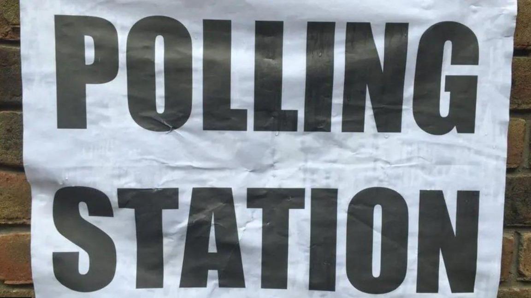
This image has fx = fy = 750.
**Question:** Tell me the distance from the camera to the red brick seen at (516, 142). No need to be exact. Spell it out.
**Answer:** Nine hundred ninety-five millimetres.

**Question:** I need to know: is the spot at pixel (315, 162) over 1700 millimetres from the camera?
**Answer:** No.

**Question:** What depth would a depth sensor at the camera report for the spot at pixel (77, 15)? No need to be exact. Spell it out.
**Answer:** Nine hundred forty-eight millimetres.

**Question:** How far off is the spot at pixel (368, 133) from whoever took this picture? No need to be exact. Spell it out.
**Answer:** Nine hundred sixty-seven millimetres.

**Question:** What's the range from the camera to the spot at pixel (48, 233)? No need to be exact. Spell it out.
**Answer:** Nine hundred sixty-nine millimetres.

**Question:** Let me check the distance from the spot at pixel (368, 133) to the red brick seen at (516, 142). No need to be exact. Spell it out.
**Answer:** Two hundred two millimetres.

